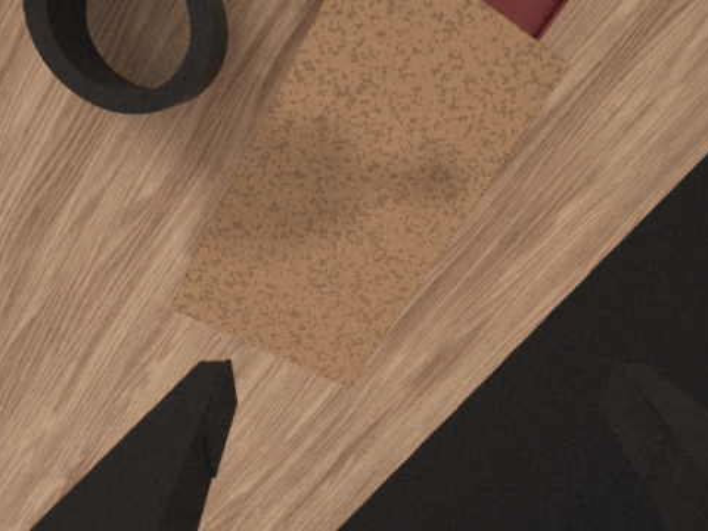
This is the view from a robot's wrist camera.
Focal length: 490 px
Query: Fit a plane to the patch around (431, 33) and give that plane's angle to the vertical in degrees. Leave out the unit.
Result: 90
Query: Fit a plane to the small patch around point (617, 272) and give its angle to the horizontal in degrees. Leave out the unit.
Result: 90
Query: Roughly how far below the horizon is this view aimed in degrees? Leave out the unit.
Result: 67
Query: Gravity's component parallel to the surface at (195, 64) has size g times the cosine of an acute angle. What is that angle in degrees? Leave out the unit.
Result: 89
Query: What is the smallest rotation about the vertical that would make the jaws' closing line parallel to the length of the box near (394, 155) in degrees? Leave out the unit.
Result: 60
